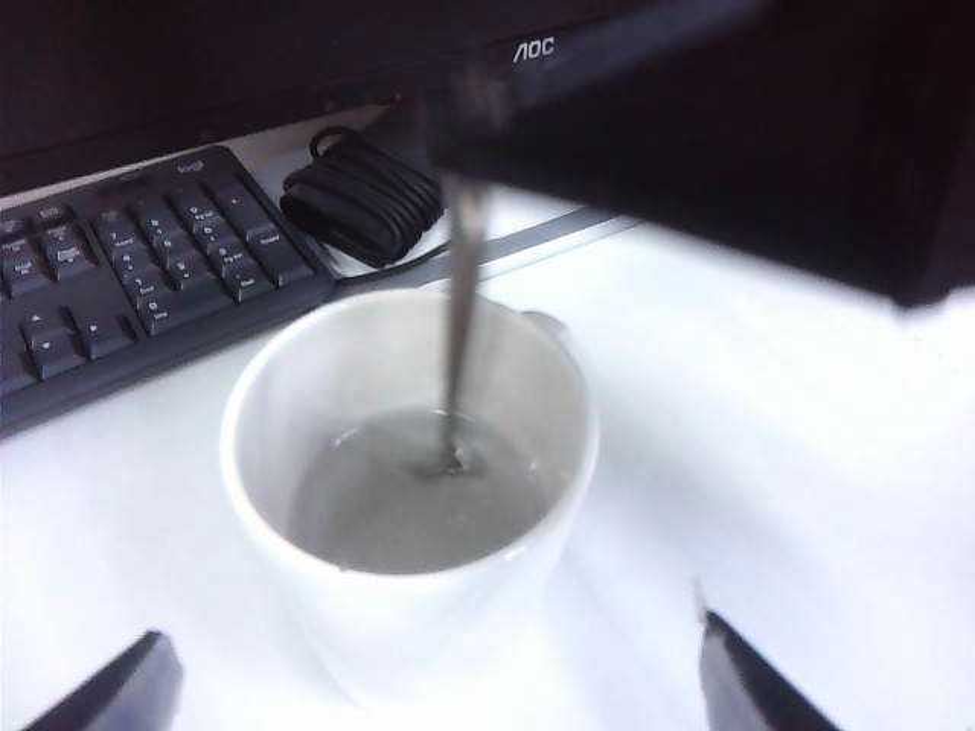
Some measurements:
the keyboard at 147,267 axial distance ahead of gripper (inches): 9
the keyboard at 147,267 left or right of hand: left
